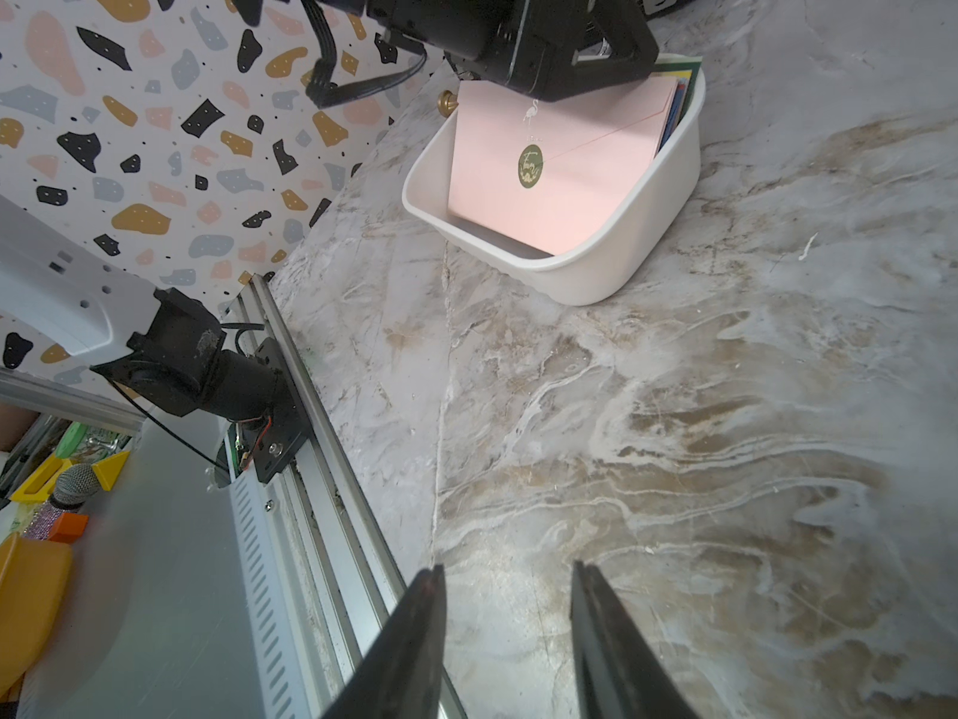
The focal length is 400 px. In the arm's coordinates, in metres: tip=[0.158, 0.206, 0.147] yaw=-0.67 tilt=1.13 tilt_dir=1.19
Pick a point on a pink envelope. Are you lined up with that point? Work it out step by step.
Pink envelope: pixel (563, 199)
Spot straight below the gripper: (653, 615)
Offset right in the image ≈ -0.011 m
Offset up in the image ≈ 0.250 m
Image right, in the arm's axes = (cos(yaw), sin(yaw)) = (cos(-0.67), sin(-0.67)) = (0.784, -0.621)
Image up, in the arm's axes = (-sin(yaw), cos(yaw)) = (0.621, 0.784)
Move = offset right × image right + offset up × image up = -0.011 × (0.784, -0.621) + 0.250 × (0.621, 0.784) = (0.147, 0.203) m
Target = tip + move = (0.158, 0.206) + (0.147, 0.203) = (0.305, 0.409) m
Length of the move = √(0.147² + 0.203²) = 0.251 m
Lined up (within 0.02 m)? 0.251 ≥ 0.02, so no
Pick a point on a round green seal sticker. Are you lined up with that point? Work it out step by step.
Round green seal sticker: pixel (531, 165)
Spot straight below the gripper: (653, 615)
Offset right in the image ≈ -0.030 m
Offset up in the image ≈ 0.286 m
Image right, in the arm's axes = (cos(yaw), sin(yaw)) = (cos(-0.67), sin(-0.67)) = (0.784, -0.621)
Image up, in the arm's axes = (-sin(yaw), cos(yaw)) = (0.621, 0.784)
Move = offset right × image right + offset up × image up = -0.030 × (0.784, -0.621) + 0.286 × (0.621, 0.784) = (0.154, 0.243) m
Target = tip + move = (0.158, 0.206) + (0.154, 0.243) = (0.312, 0.449) m
Length of the move = √(0.154² + 0.243²) = 0.288 m
Lined up (within 0.02 m)? 0.288 ≥ 0.02, so no
